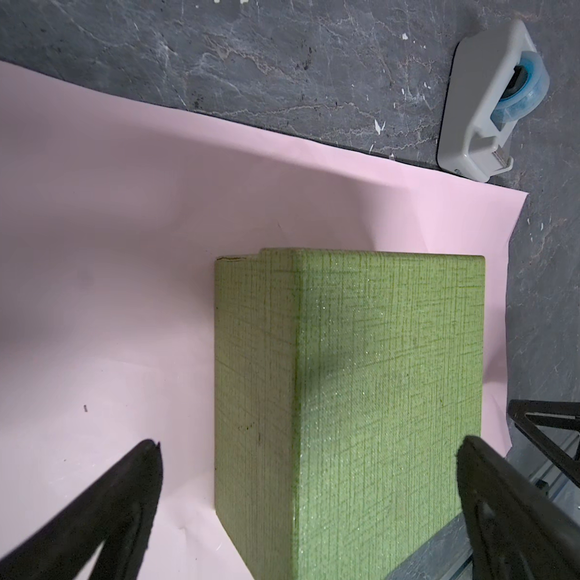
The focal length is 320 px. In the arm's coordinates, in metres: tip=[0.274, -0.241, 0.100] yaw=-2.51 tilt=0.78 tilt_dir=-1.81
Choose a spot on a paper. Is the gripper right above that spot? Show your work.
Paper: pixel (52, 206)
Where the gripper would land: (271, 435)
Offset right in the image ≈ -0.060 m
Offset up in the image ≈ 0.076 m
Image right, in the arm's axes = (cos(yaw), sin(yaw)) = (cos(-2.51), sin(-2.51)) = (-0.807, -0.590)
Image up, in the arm's axes = (-sin(yaw), cos(yaw)) = (0.590, -0.807)
Move = offset right × image right + offset up × image up = -0.060 × (-0.807, -0.590) + 0.076 × (0.590, -0.807) = (0.093, -0.026) m
Goal = tip + move = (0.274, -0.241) + (0.093, -0.026) = (0.367, -0.267) m
Distance to move = √(0.093² + (-0.026)²) = 0.097 m
Lined up (within 0.02 m)? 0.097 ≥ 0.02, so no
